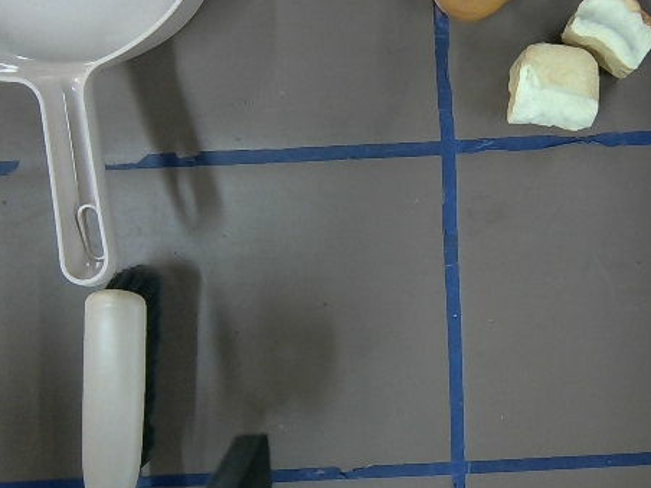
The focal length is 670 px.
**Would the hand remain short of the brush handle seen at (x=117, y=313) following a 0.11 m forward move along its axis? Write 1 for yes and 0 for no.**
1

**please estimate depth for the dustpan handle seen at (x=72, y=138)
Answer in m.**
Approximately 0.40 m

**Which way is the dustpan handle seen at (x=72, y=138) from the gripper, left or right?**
Left

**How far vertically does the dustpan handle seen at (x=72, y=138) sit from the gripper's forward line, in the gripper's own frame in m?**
Up 0.07 m

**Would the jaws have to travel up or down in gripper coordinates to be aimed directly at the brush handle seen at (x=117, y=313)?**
Down

